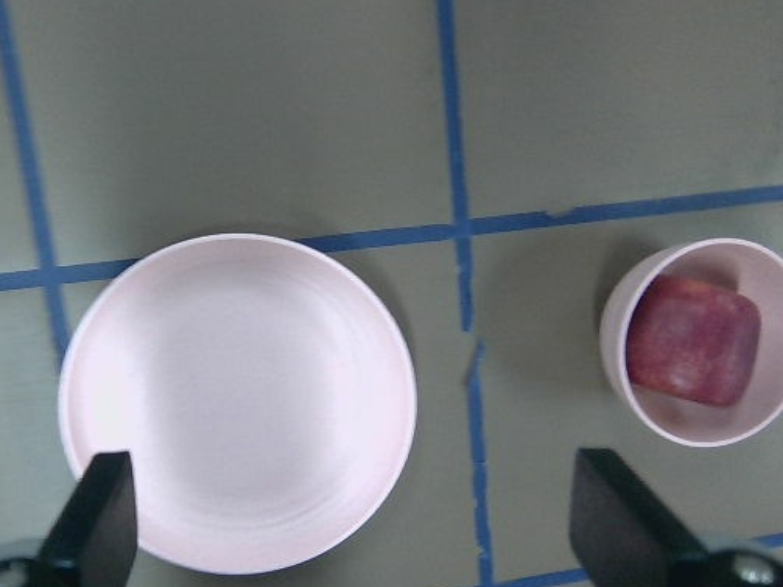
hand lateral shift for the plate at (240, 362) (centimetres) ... left by 5.2
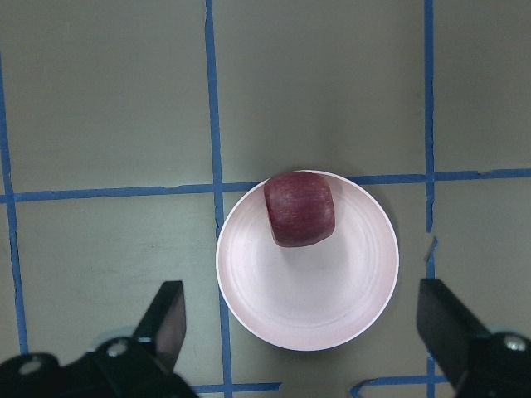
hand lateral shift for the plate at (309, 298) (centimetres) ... right by 2.5
